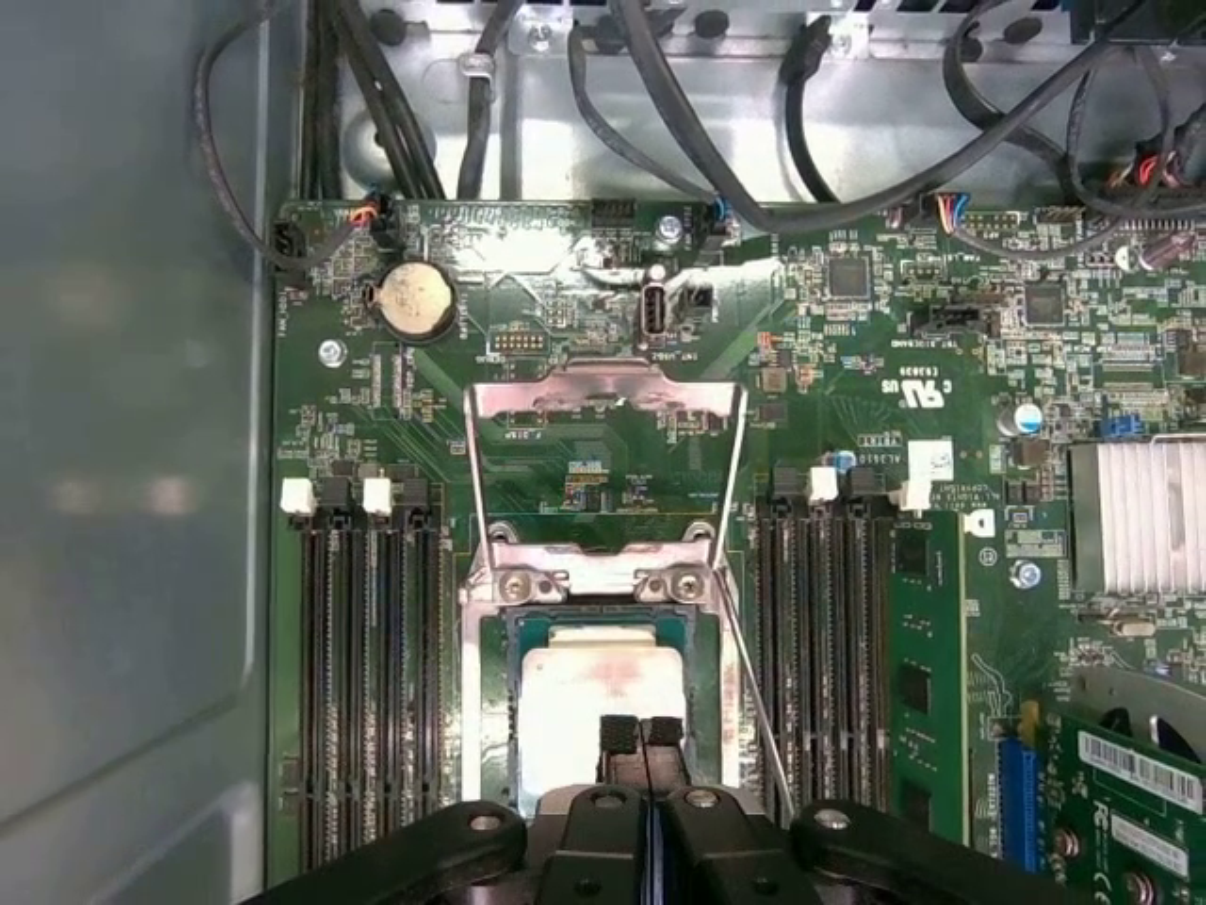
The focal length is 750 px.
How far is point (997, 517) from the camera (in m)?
0.212
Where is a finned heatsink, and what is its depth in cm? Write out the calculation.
Position in the image: (1137, 491)
Edge pixels: (1138, 444), (1138, 592)
Apparent span = 592 - 444 = 148 px
Actual span: about 4.1 cm
Distance = focal length * actual span / apparent span = 750 * 4.1 / 148 = 20.8 cm
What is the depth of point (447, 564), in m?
0.204
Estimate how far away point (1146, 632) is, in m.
0.209
